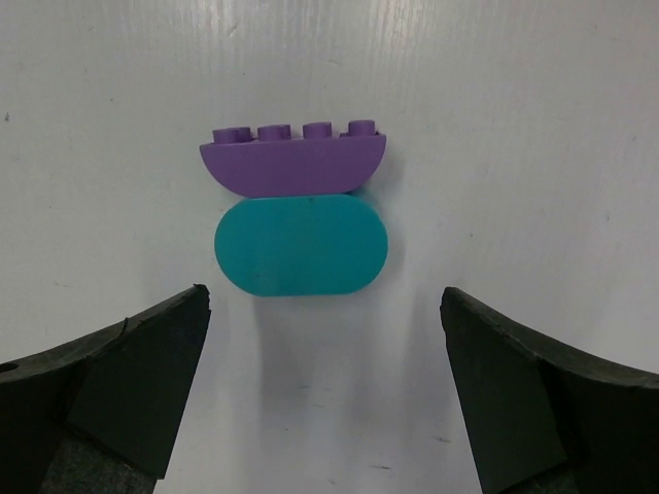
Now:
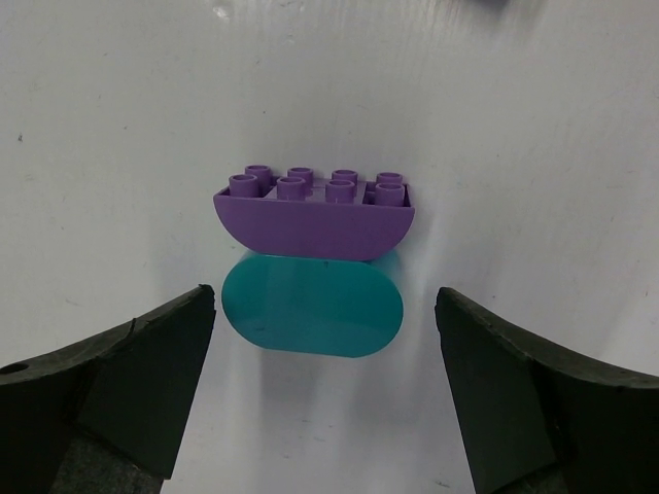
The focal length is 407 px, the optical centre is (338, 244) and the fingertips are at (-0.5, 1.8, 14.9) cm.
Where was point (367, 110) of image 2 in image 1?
[336, 64]
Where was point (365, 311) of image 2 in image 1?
[352, 242]
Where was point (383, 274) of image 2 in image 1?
[365, 204]
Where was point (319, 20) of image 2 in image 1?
out of view
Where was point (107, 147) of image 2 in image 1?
[93, 120]
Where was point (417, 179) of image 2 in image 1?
[387, 127]
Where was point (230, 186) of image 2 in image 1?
[214, 141]
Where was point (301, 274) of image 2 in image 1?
[289, 213]
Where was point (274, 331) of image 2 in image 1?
[269, 277]
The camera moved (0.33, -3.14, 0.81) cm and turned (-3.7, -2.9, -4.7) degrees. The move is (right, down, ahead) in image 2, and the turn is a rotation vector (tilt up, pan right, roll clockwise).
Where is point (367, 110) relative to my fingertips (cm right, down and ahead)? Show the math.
In image 1: (336, 64)
Lens distortion: small
Without the rotation = (336, 64) rotated by (3.7, 2.9, 4.7) degrees = (373, 33)
Parallax in y = 33 − 110 = -77 px
Pixels from centre = 33 − 244 = -211 px
Depth = (focal length × move down − pixels from centre × move ahead) ÷ parallax = (407 × (-3.14) − (-211) × 0.81) ÷ (-77) = (-1277.98 − (-170.91)) ÷ (-77) = -1107.07 ÷ (-77) = 14.4 cm
Right of the camera = (x − centre x) × depth ÷ focal length = (367 − 338) × 14.4 ÷ 407 = 1.0 cm
Down from the camera = (y − centre y) × depth ÷ focal length = (110 − 244) × 14.4 ÷ 407 = -4.7 cm
Offset = (right, down, depth) − fingertips = (1.0, -4.7, 14.4) − (-0.5, 1.8, 14.9) = (1.5, -6.5, -0.5) cm
Between the fingers? no
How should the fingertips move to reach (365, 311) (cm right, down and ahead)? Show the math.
In image 1: (352, 242)
Lens distortion: small
Without the rotation = (352, 242) rotated by (3.7, 2.9, 4.7) degrees = (374, 218)
Parallax in y = 218 − 311 = -93 px
Pixels from centre = 218 − 244 = -26 px
Depth = (focal length × move down − pixels from centre × move ahead) ÷ parallax = (407 × (-3.14) − (-26) × 0.81) ÷ (-93) = (-1277.98 − (-21.06)) ÷ (-93) = -1256.92 ÷ (-93) = 13.5 cm
Right of the camera = (x − centre x) × depth ÷ focal length = (365 − 338) × 13.5 ÷ 407 = 0.9 cm
Down from the camera = (y − centre y) × depth ÷ focal length = (311 − 244) × 13.5 ÷ 407 = 2.2 cm
Offset = (right, down, depth) − fingertips = (0.9, 2.2, 13.5) − (-0.5, 1.8, 14.9) = (1.4, 0.4, -1.4) cm
Between the fingers? yes
